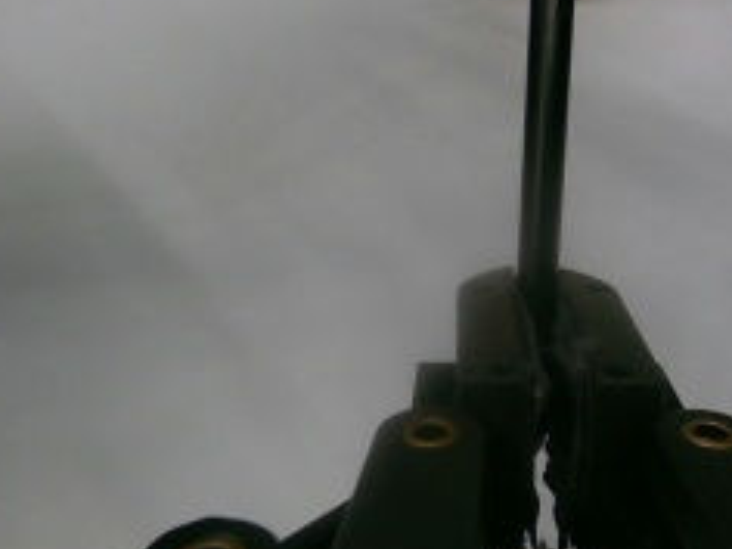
From this vantage point, how far off is the surface at (190, 324), in millimeters? A rough figure will do. Tell me briefly.
=> Close to 240mm.
Of the surface at (63, 134) and the surface at (652, 547), which one is farther from the camera? Answer in a sentence.
=> I think the surface at (63, 134).
How far into the scene is the surface at (342, 324), counting from the camera, in millimeters? A rough figure will do. Answer in a sentence.
=> That's 226mm.
What is the depth value of the surface at (324, 435), in millimeters? A rough figure will do. Answer in a sentence.
=> The camera is 205mm from the surface at (324, 435).
